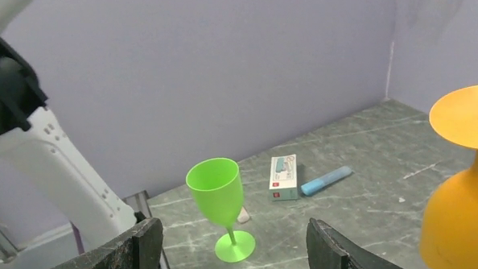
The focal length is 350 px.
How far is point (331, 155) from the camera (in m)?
0.799
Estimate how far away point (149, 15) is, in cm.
63.9
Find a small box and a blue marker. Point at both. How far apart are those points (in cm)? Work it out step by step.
Small box: pixel (282, 164), depth ≈ 75.0 cm
Blue marker: pixel (318, 184), depth ≈ 70.7 cm
Difference across the image ≈ 7.9 cm
Depth difference = 75.0 - 70.7 = 4.3 cm
Distance = √(difference across the image² + depth difference²) = √(7.9² + 4.3²) = 9.0 cm
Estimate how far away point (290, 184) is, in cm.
69.6
